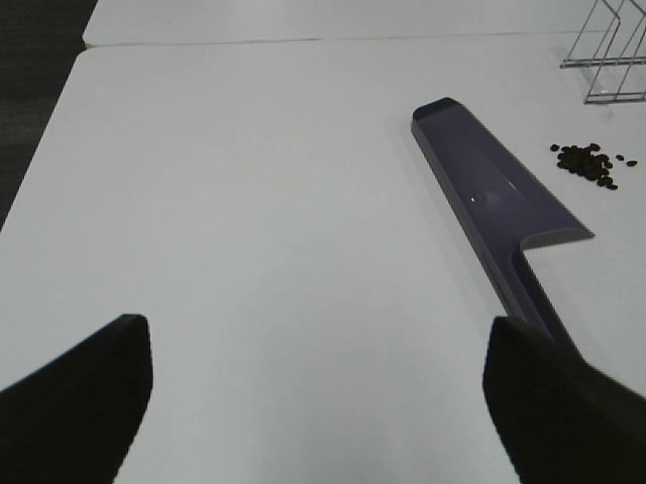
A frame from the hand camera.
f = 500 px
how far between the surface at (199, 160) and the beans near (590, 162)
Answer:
As the crow flies, the surface at (199, 160) to the beans near (590, 162) is 39.3 centimetres.
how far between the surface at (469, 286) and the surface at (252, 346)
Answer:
As the crow flies, the surface at (469, 286) to the surface at (252, 346) is 18.2 centimetres.
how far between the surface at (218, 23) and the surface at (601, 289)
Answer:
As the crow flies, the surface at (218, 23) to the surface at (601, 289) is 54.9 centimetres.
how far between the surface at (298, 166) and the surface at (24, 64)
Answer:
As the crow flies, the surface at (298, 166) to the surface at (24, 64) is 193.2 centimetres.
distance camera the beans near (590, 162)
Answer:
The z-distance from the camera to the beans near (590, 162) is 50.4 centimetres.
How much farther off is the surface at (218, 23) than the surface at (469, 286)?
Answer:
Along the optical axis, the surface at (218, 23) is offset behind the surface at (469, 286) by 25.6 centimetres.
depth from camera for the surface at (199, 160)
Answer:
The range from the camera to the surface at (199, 160) is 50.2 centimetres.
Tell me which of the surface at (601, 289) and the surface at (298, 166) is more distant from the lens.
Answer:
Between the surface at (601, 289) and the surface at (298, 166), the object deeper in the scene is the surface at (298, 166).
